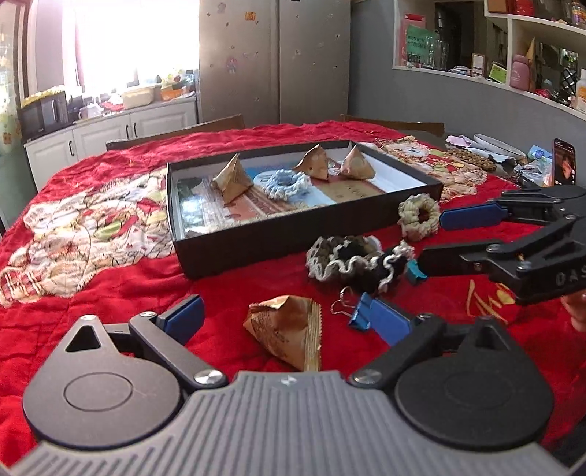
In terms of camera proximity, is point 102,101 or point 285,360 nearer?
point 285,360

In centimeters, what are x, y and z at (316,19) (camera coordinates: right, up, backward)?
(15.7, 124.1, -122.2)

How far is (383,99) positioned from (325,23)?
1.910ft

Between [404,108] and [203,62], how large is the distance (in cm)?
108.5

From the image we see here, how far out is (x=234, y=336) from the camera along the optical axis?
174 mm

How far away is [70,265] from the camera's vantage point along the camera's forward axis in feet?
0.736

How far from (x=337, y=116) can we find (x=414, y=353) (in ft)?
5.670

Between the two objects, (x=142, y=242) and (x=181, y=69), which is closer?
(x=142, y=242)

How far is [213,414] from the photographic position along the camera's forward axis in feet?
0.149

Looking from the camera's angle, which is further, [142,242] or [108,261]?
[142,242]

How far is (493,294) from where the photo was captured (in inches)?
7.60

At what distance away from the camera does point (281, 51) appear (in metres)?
1.278

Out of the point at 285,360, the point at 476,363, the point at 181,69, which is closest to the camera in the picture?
the point at 476,363

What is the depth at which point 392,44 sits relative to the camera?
1160mm

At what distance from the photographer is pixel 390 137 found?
641 mm

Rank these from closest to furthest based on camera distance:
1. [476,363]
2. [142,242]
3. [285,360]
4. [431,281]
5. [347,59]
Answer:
[476,363] → [285,360] → [431,281] → [142,242] → [347,59]

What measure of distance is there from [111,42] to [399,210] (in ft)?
8.001

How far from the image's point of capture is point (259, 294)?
0.210 meters

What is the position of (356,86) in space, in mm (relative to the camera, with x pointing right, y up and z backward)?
(424, 932, -1527)

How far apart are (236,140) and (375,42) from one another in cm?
129.4

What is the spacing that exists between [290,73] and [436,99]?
80.7 cm

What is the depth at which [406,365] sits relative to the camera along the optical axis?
66 millimetres

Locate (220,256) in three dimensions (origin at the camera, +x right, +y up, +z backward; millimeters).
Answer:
(-57, -19, -220)
